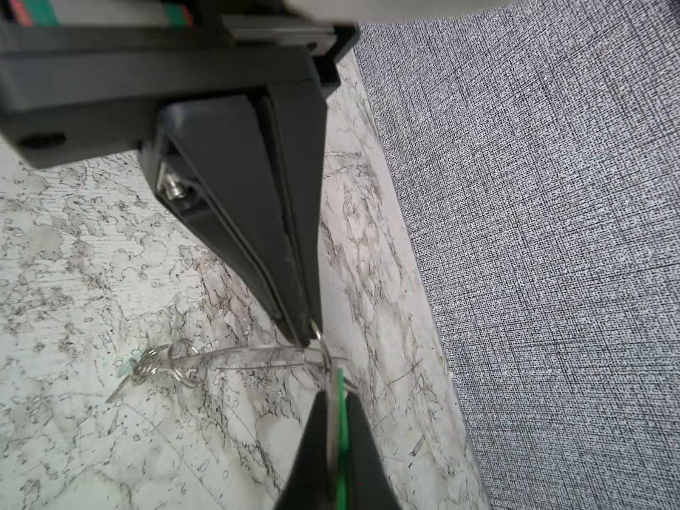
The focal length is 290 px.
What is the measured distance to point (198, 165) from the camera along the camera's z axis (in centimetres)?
6.7

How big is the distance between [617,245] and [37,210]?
67.5 centimetres

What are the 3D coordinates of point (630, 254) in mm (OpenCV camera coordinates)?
(415, -1, 408)

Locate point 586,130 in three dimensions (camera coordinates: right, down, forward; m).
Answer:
(0.375, -0.178, 0.428)

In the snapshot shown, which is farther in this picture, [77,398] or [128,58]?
[77,398]

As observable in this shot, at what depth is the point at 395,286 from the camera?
52.0cm

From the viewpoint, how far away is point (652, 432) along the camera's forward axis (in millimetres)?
410

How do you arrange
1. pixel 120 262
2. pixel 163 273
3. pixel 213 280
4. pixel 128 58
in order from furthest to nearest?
pixel 213 280
pixel 163 273
pixel 120 262
pixel 128 58

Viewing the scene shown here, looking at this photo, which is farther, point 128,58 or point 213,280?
point 213,280

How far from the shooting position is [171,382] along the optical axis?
258mm

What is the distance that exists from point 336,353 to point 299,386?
6.8cm

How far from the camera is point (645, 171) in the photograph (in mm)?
389

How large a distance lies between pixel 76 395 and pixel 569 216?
0.63 m

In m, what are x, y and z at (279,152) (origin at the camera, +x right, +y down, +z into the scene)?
(-0.017, -0.027, 0.078)

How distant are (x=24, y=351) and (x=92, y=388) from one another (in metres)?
0.05

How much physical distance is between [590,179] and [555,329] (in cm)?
22.8

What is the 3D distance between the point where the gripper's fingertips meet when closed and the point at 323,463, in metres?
0.03

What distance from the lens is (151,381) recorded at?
0.25 m

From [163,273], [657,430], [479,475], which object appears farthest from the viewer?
[479,475]

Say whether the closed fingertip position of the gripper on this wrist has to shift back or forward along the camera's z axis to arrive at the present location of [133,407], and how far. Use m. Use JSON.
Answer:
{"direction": "forward", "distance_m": 0.140}

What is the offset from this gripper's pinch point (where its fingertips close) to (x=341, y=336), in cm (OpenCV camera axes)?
(0.3, 5.9, 30.7)

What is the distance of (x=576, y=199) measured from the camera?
17.50 inches

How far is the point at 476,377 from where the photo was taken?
0.57m

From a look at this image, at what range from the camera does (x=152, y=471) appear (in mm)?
234

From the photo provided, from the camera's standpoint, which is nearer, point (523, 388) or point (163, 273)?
point (163, 273)

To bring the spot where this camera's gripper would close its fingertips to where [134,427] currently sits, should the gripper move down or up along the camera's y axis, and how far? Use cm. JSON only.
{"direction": "down", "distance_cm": 8.2}

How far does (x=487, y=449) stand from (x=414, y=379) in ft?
0.77
